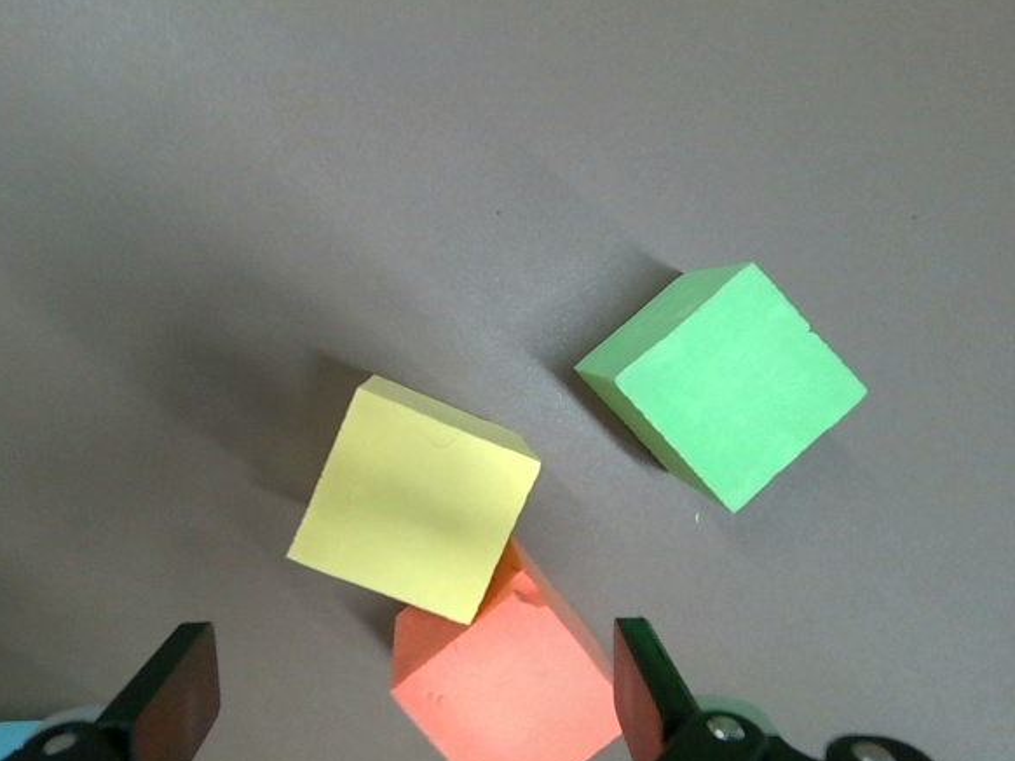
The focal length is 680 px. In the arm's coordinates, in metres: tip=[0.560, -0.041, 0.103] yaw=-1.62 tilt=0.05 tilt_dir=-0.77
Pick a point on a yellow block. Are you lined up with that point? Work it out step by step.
Yellow block: at (424, 486)
Where the gripper would land: (420, 558)
Offset right in the image ≈ 0.002 m
Offset up in the image ≈ 0.024 m
Image right, in the arm's axes = (cos(yaw), sin(yaw)) = (cos(-1.62), sin(-1.62)) = (-0.049, -0.999)
Image up, in the arm's axes = (-sin(yaw), cos(yaw)) = (0.999, -0.049)
Move = offset right × image right + offset up × image up = 0.002 × (-0.049, -0.999) + 0.024 × (0.999, -0.049) = (0.024, -0.003) m
Target = tip + move = (0.560, -0.041) + (0.024, -0.003) = (0.584, -0.044) m
Length of the move = √(0.024² + (-0.003)²) = 0.024 m
Lined up (within 0.02 m)? 0.024 ≥ 0.02, so no
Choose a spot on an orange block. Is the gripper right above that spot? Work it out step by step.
Orange block: at (510, 690)
Where the gripper would land: (420, 558)
Offset right in the image ≈ 0.028 m
Offset up in the image ≈ -0.043 m
Image right, in the arm's axes = (cos(yaw), sin(yaw)) = (cos(-1.62), sin(-1.62)) = (-0.049, -0.999)
Image up, in the arm's axes = (-sin(yaw), cos(yaw)) = (0.999, -0.049)
Move = offset right × image right + offset up × image up = 0.028 × (-0.049, -0.999) + (-0.043) × (0.999, -0.049) = (-0.044, -0.026) m
Target = tip + move = (0.560, -0.041) + (-0.044, -0.026) = (0.516, -0.067) m
Length of the move = √((-0.044)² + (-0.026)²) = 0.051 m
Lined up (within 0.02 m)? 0.051 ≥ 0.02, so no
